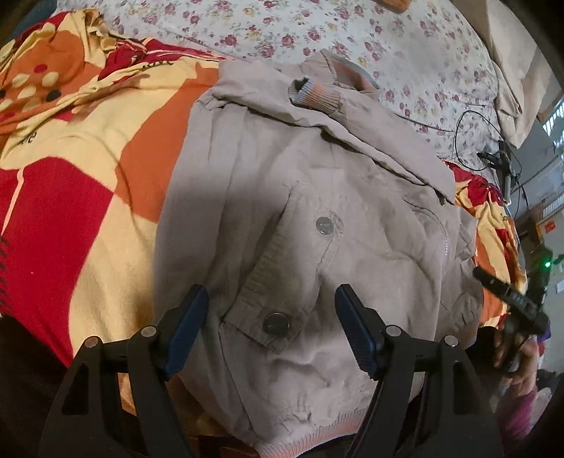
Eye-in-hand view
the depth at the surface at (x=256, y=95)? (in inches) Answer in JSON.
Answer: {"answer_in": 7.2}
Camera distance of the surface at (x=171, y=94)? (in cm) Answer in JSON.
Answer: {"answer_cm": 19.1}
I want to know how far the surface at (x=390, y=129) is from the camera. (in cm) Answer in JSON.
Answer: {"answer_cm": 26.2}
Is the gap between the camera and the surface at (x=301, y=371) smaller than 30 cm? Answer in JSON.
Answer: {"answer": true}
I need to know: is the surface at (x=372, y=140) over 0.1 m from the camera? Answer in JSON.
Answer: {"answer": true}
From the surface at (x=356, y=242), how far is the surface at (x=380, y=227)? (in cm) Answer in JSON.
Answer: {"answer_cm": 2.8}
